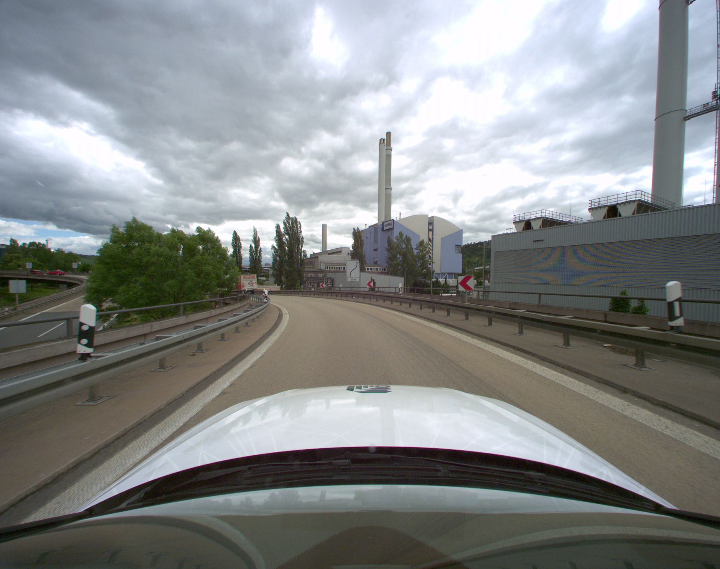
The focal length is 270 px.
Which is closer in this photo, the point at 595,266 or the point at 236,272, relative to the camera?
the point at 236,272

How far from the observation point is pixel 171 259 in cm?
1528

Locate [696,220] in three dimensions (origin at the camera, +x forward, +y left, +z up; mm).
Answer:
(25281, -31084, 5746)

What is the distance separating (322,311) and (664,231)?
3529cm

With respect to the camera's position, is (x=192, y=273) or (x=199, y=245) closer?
(x=192, y=273)

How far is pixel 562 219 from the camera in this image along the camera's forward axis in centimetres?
4063

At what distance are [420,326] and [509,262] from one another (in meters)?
39.1

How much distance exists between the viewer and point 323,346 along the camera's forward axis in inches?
270

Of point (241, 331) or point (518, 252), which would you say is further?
point (518, 252)

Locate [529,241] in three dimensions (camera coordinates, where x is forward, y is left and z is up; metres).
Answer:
(39.20, -23.91, 5.89)

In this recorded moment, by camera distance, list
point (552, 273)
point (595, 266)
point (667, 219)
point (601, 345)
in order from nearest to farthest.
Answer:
1. point (601, 345)
2. point (667, 219)
3. point (595, 266)
4. point (552, 273)

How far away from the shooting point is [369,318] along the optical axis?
1150cm

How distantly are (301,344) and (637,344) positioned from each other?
6.45 meters

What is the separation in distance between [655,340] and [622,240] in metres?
36.5

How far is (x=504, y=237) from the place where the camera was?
42706mm

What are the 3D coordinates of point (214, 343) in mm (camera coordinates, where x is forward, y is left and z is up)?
(7068, 3960, -1561)

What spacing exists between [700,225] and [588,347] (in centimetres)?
3397

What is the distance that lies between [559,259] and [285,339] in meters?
39.7

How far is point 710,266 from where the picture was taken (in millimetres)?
24543

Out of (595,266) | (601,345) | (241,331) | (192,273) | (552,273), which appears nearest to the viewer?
(601,345)

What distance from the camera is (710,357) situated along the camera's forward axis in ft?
9.90

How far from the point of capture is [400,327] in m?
9.11

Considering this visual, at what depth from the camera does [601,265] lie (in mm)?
31692
